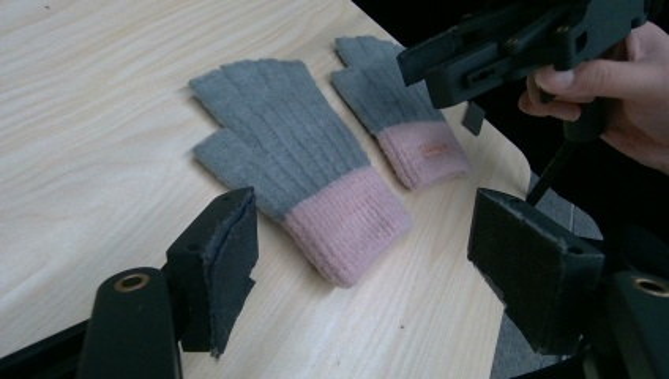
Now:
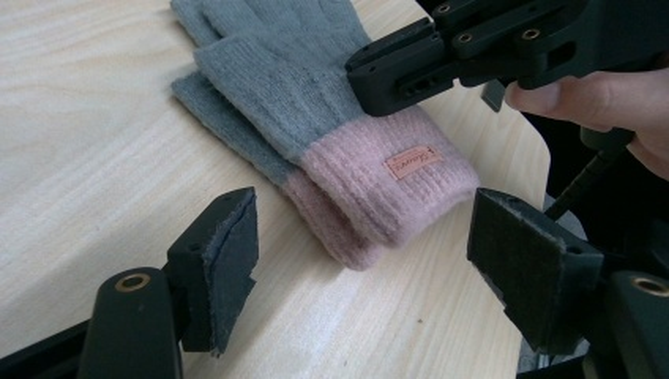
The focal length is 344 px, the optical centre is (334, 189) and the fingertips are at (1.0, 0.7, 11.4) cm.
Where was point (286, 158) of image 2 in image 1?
[283, 203]
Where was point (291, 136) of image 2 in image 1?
[285, 192]
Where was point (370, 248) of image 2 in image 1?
[352, 270]
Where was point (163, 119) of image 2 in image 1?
[187, 178]
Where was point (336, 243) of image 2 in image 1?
[327, 267]
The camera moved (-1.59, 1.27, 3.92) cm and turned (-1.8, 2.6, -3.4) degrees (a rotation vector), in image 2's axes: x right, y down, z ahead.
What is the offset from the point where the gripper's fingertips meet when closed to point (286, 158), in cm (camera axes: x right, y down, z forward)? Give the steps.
Match in image 1: (283, 203)
Lens distortion: small
With the camera's turn undone = (283, 203) rotated by (1.8, -2.6, 3.4) degrees = (267, 189)
Disparity in y = 189 − 158 = 31 px
Pixels from centre = 189 − 189 = 0 px
Depth = (focal length × move down − pixels from centre × move ahead) / disparity = (344 × 1.27 − 0 × 3.92) / 31 = (436.88 − 0) / 31 = 436.88 / 31 = 14.1 cm
Right of the camera = (x − centre x) × depth / focal length = (286 − 334) × 14.1 / 344 = -2.0 cm
Down from the camera = (y − centre y) × depth / focal length = (158 − 189) × 14.1 / 344 = -1.3 cm
Offset = (right, down, depth) − fingertips = (-2.0, -1.3, 14.1) − (1.0, 0.7, 11.4) = (-3.0, -2.0, 2.7) cm
Between the fingers? no
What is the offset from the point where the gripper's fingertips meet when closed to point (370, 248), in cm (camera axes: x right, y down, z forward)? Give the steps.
Match in image 1: (352, 270)
Lens distortion: small
With the camera's turn undone = (352, 270) rotated by (1.8, -2.6, 3.4) degrees = (332, 259)
Disparity in x = 332 − 370 = -38 px
Pixels from centre = 332 − 334 = -2 px
Depth = (focal length × move right − pixels from centre × move ahead) / disparity = (344 × (-1.59) − (-2) × 3.92) / (-38) = (-546.96 − (-7.84)) / (-38) = -539.12 / (-38) = 14.2 cm
Right of the camera = (x − centre x) × depth / focal length = (370 − 334) × 14.2 / 344 = 1.5 cm
Down from the camera = (y − centre y) × depth / focal length = (248 − 189) × 14.2 / 344 = 2.4 cm
Offset = (right, down, depth) − fingertips = (1.5, 2.4, 14.2) − (1.0, 0.7, 11.4) = (0.5, 1.7, 2.8) cm
Between the fingers? no
